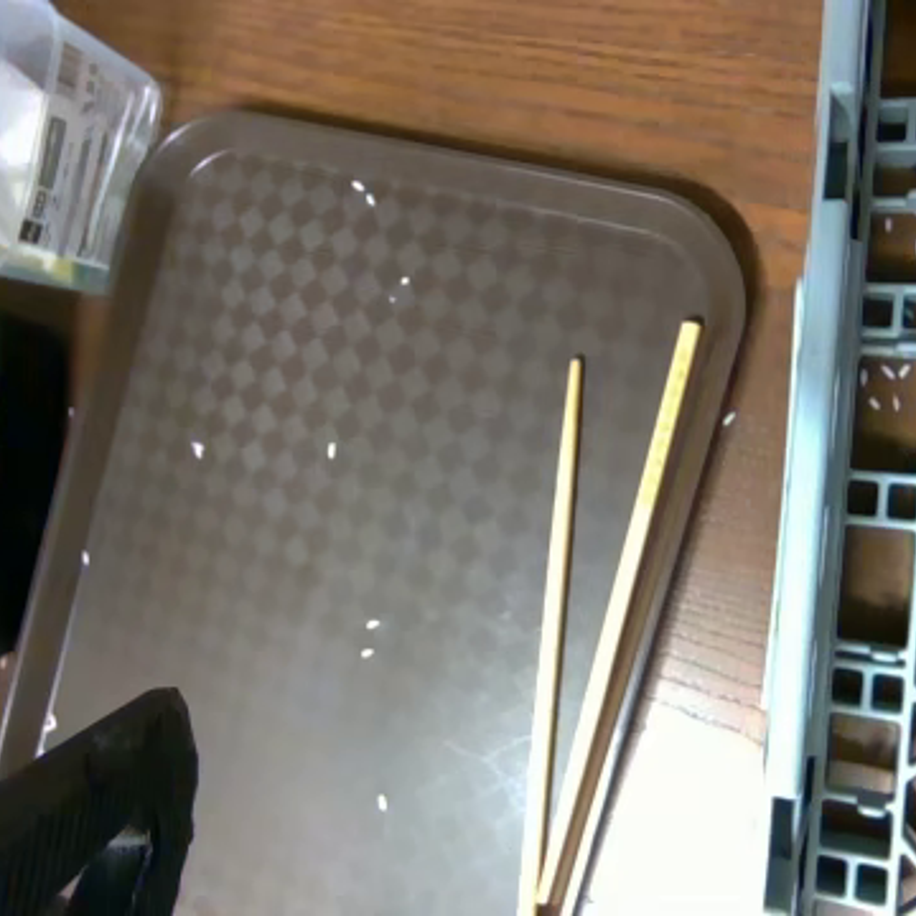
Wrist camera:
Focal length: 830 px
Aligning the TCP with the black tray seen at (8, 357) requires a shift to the left.
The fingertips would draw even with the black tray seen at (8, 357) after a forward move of 30.9 cm.
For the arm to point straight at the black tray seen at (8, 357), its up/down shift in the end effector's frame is 5.2 cm down.
